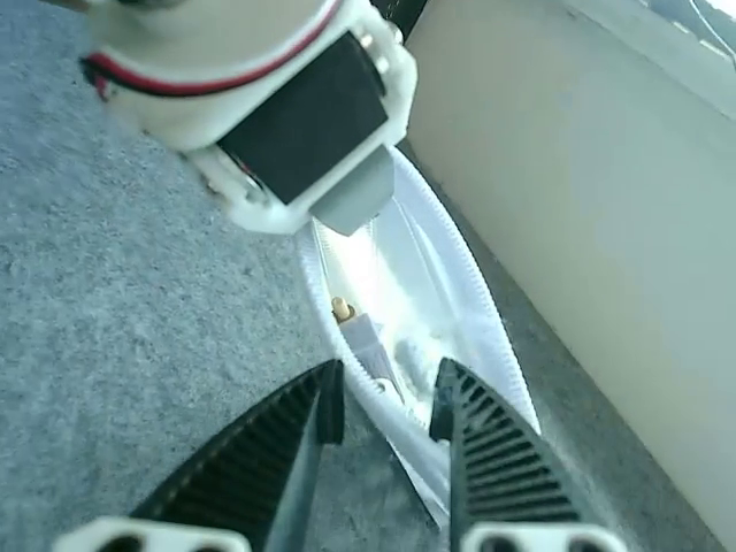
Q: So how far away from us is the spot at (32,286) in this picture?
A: 27.5 centimeters.
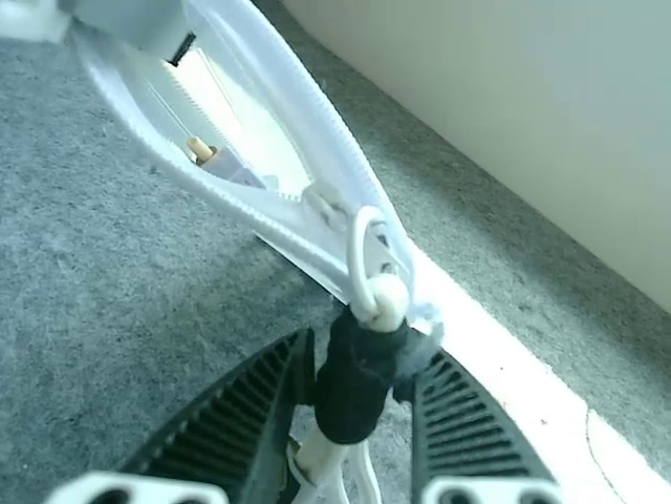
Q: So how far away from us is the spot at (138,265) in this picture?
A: 27.8 centimeters.
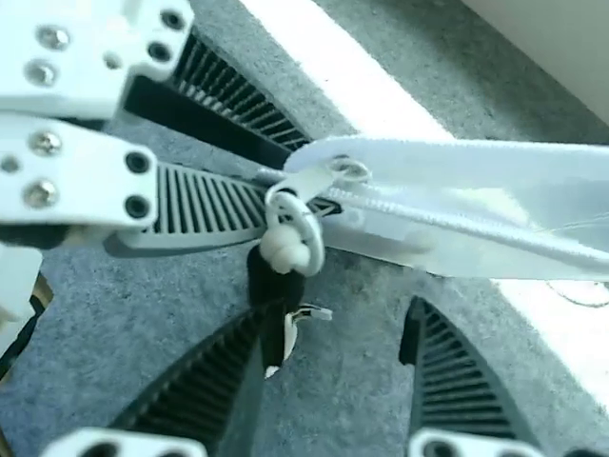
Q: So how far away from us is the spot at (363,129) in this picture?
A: 36.8 centimeters.
